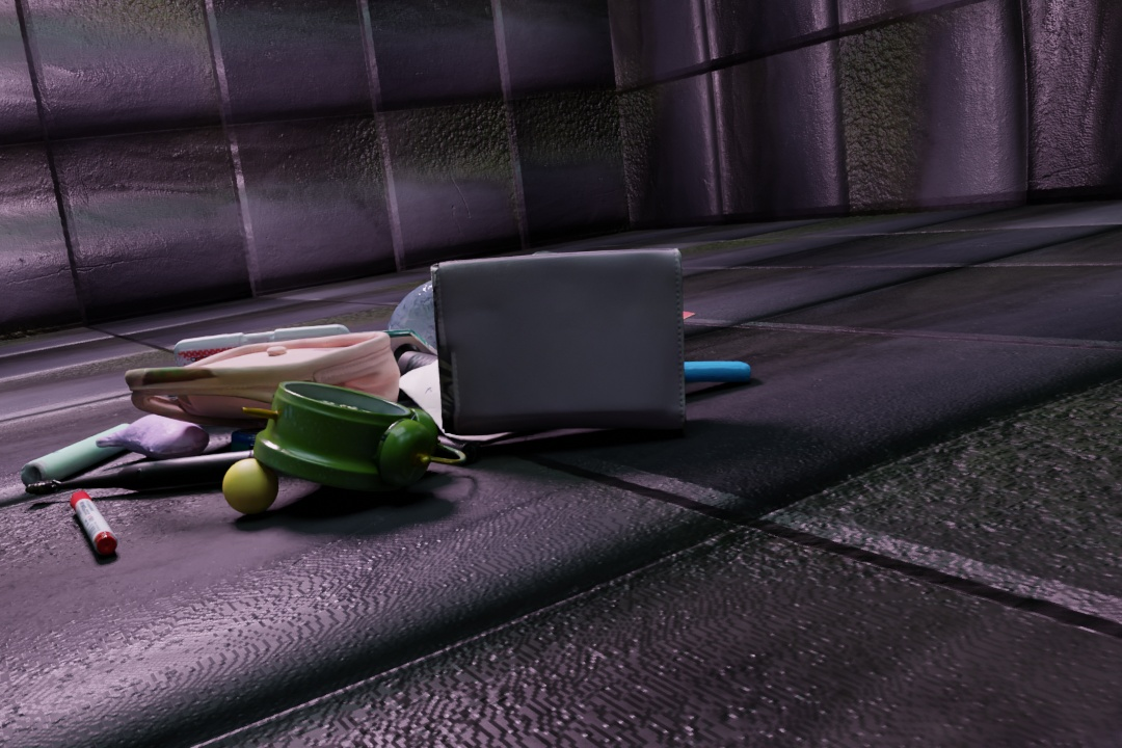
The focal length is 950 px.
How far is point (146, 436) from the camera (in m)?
0.891
